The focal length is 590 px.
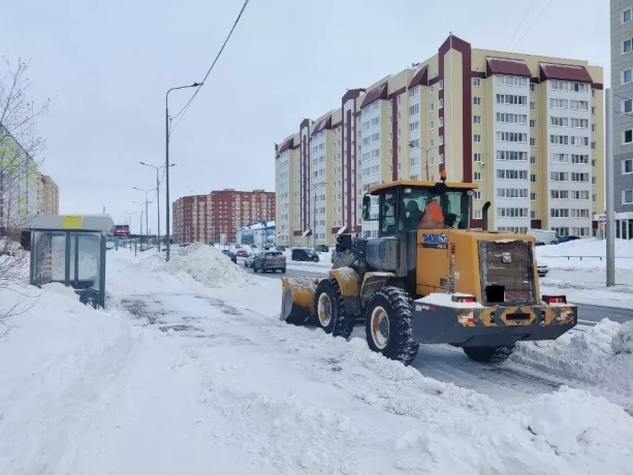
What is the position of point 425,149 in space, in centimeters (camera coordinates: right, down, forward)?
(1281, -1035, 6924)

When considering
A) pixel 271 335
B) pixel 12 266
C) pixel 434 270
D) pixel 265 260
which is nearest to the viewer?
pixel 12 266

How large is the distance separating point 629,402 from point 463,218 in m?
3.91

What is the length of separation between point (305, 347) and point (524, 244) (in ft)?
12.7

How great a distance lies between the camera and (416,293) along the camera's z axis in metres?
8.96

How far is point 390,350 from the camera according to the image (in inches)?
327

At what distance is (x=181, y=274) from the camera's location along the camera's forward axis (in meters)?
26.1

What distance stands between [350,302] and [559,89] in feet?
223

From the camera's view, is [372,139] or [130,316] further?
[372,139]

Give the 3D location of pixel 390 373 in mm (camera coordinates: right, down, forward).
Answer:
(954, 1746, 7584)

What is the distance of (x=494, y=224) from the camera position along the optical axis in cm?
6659

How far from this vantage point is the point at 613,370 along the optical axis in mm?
7375

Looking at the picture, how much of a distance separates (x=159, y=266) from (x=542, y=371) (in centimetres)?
2642

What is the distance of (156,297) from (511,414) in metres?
15.4

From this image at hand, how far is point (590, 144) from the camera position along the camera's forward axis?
237 feet

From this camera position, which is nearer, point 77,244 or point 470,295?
point 470,295

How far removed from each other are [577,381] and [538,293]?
120cm

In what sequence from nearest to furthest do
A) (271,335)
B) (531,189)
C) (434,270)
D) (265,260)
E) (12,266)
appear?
(12,266), (434,270), (271,335), (265,260), (531,189)

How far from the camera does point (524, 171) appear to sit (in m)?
68.5

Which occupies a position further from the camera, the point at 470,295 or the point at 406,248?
the point at 406,248

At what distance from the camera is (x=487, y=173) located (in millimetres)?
67258

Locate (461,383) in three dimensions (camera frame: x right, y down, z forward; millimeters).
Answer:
(1820, 1842, 7462)

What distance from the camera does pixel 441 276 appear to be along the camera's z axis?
8316 millimetres
